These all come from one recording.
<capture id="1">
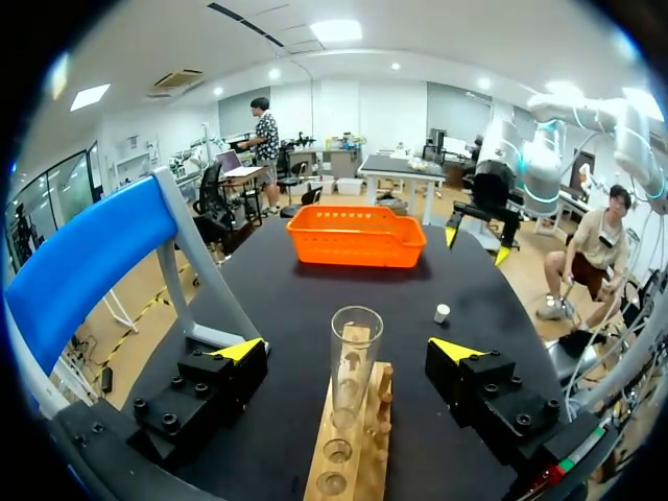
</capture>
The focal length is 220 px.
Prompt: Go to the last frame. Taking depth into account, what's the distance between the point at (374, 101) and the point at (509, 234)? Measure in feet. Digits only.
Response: 16.6

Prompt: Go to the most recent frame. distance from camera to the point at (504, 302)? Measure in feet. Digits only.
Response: 1.2

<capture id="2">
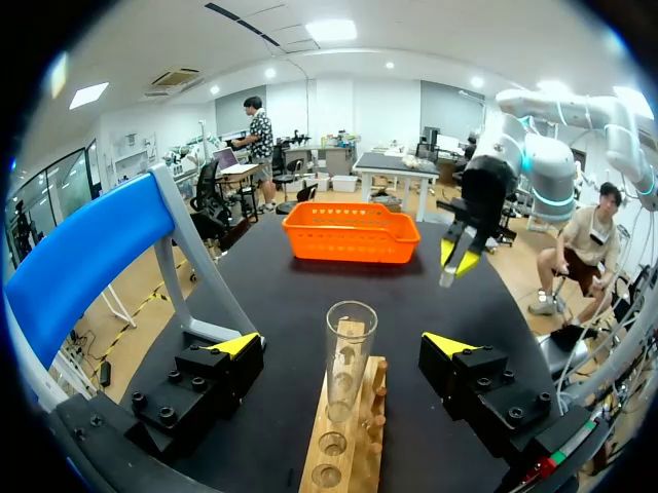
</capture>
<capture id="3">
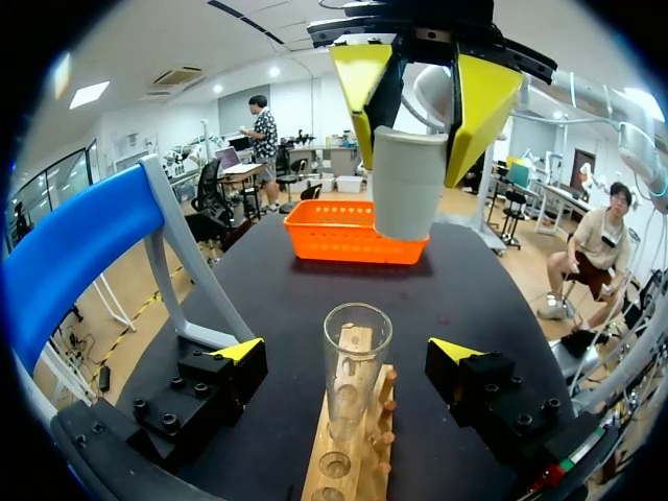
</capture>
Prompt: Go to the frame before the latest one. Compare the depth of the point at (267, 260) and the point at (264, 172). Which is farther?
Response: point at (264, 172)

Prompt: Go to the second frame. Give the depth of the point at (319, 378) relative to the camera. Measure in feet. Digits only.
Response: 0.8

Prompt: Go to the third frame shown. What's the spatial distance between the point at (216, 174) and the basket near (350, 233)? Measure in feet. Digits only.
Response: 5.0

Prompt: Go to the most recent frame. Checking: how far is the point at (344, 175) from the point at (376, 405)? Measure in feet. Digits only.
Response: 12.3

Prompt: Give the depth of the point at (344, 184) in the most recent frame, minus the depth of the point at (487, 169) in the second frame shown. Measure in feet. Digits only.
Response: 10.5

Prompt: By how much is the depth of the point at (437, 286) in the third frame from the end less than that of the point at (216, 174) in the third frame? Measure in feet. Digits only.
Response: 3.2

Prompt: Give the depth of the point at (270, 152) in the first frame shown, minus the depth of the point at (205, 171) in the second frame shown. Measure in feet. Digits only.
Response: 3.5

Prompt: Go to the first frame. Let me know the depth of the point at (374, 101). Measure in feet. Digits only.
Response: 13.0

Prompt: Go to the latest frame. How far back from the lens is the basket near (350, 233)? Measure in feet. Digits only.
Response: 1.4

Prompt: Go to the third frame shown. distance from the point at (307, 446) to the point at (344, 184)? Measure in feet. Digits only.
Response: 11.6

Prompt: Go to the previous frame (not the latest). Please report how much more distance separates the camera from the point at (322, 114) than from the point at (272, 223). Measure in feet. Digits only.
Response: 11.1

